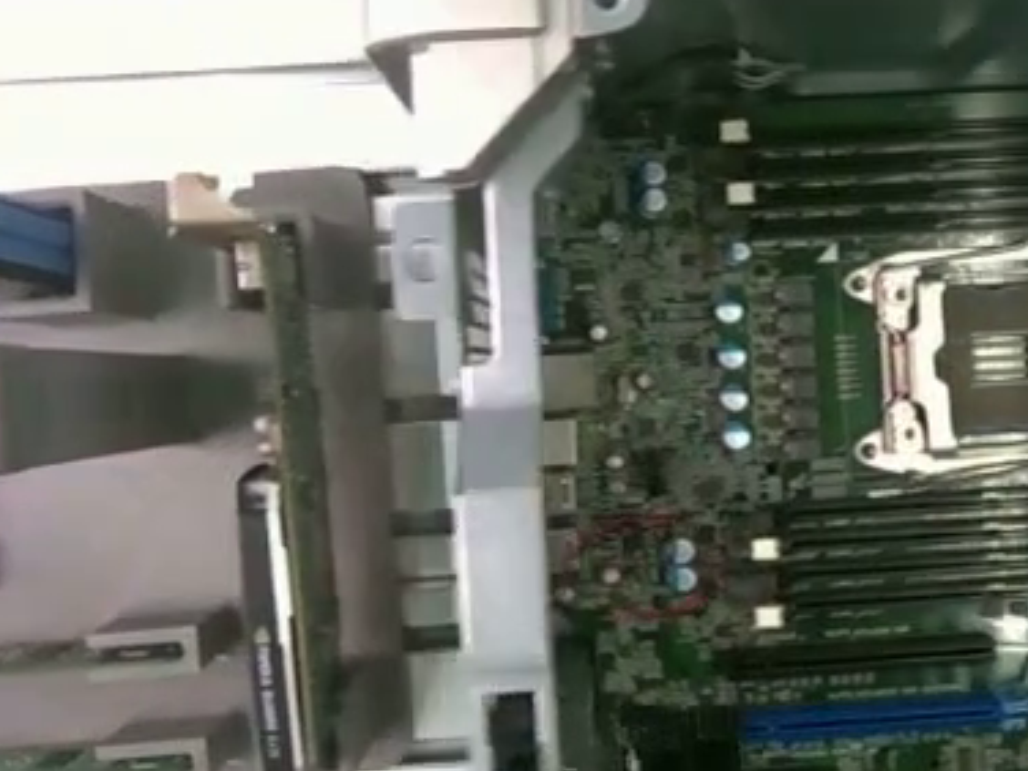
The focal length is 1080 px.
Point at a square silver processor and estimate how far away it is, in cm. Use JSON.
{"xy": [999, 334], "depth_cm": 35.7}
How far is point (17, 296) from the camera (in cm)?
32.6
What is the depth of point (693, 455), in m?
0.357
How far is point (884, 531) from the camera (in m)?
0.355
